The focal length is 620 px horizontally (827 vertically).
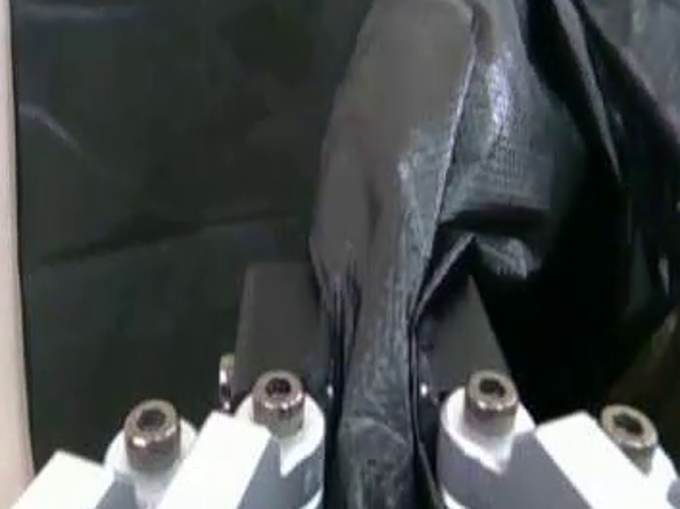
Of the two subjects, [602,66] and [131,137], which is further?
[131,137]

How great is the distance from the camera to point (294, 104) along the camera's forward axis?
14.17 inches

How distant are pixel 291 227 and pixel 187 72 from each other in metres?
0.108

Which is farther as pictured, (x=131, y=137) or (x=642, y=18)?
(x=131, y=137)

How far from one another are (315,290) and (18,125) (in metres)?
0.221

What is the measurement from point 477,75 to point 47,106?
0.754 ft

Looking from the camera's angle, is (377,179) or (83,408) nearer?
(377,179)

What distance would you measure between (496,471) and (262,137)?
28.6 cm

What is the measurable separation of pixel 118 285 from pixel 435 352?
265 mm

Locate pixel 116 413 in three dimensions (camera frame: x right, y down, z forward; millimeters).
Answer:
(-129, 69, 351)

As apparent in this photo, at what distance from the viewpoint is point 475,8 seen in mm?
116

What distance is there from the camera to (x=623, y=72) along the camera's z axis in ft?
0.439

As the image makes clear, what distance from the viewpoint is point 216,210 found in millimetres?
351

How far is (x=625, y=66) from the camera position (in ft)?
0.438

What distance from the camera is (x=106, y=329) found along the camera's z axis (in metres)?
0.331

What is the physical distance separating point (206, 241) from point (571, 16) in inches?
10.04

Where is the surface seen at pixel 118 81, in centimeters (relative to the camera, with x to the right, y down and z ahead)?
(-10.7, -6.2, 29.2)

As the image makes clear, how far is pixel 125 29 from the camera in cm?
28.7

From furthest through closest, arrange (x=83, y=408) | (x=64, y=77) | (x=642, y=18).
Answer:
(x=83, y=408) → (x=64, y=77) → (x=642, y=18)

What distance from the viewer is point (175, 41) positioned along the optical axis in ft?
0.994

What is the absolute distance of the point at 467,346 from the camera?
3.88 inches

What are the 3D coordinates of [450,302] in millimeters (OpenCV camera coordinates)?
(18, 6, 105)

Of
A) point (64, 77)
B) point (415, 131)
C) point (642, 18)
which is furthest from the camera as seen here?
point (64, 77)
